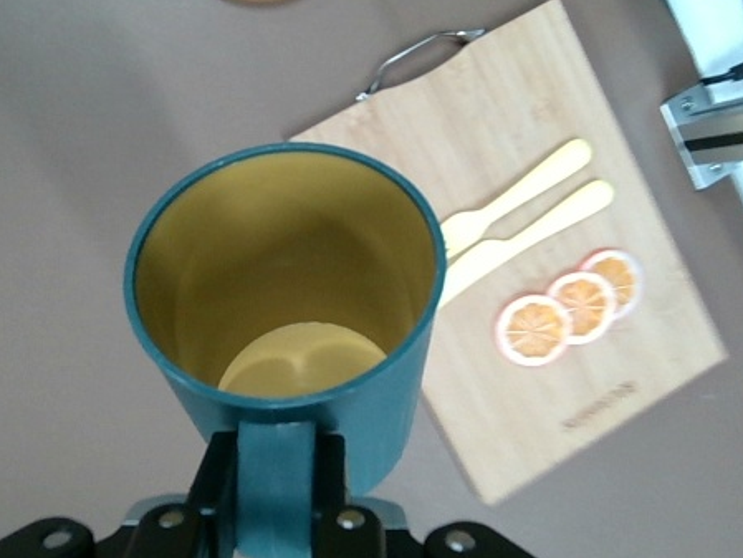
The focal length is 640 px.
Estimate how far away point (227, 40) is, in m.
0.476
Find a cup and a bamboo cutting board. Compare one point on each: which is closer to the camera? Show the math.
Cup: at (283, 275), depth ≈ 21.2 cm
Bamboo cutting board: at (464, 129), depth ≈ 48.9 cm
Depths: 21.2 < 48.9
Closer: cup
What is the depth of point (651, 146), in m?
0.529
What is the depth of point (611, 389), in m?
0.528
